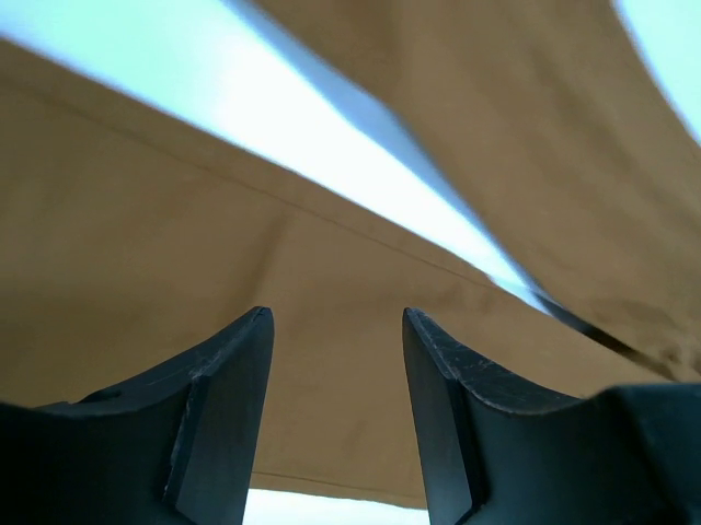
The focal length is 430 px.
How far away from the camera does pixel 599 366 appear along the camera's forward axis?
0.418 metres

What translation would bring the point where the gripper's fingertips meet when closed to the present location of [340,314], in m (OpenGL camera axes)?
(-0.003, -0.014, -0.132)

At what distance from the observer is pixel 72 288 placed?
0.208 meters

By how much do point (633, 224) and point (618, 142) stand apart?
8.3 cm

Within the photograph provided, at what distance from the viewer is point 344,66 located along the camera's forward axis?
24.8 cm

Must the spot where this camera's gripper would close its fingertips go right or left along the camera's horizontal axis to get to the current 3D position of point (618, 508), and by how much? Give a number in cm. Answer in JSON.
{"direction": "right", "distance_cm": 2.8}

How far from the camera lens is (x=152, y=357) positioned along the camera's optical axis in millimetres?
231

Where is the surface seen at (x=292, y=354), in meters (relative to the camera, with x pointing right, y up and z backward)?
(-0.038, -0.054, -0.271)

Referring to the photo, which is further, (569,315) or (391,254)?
(569,315)

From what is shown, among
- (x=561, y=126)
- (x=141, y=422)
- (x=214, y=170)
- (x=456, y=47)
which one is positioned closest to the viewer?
(x=141, y=422)

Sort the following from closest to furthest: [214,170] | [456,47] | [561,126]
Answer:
[214,170] < [456,47] < [561,126]

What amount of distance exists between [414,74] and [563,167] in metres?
0.163

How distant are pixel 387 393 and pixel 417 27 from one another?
0.244m

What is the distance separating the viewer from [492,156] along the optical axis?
0.310m

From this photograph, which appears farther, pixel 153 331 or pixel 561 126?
pixel 561 126

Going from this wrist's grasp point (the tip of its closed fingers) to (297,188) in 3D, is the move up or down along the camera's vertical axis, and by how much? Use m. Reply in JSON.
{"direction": "up", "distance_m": 0.063}

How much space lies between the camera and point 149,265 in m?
0.221

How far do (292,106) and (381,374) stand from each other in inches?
7.41

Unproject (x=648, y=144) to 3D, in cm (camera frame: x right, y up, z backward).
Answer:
(27.8, 11.7, -39.9)

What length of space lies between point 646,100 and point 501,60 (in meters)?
0.187

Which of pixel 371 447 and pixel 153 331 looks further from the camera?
pixel 371 447

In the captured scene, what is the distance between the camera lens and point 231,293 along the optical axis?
244 mm

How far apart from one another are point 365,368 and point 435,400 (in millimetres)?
213

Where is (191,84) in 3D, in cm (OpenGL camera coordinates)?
(-8.2, 9.3, -21.6)

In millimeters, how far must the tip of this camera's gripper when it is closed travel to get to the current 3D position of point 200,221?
118

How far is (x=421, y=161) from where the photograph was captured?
0.942ft

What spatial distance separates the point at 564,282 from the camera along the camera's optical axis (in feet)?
1.240
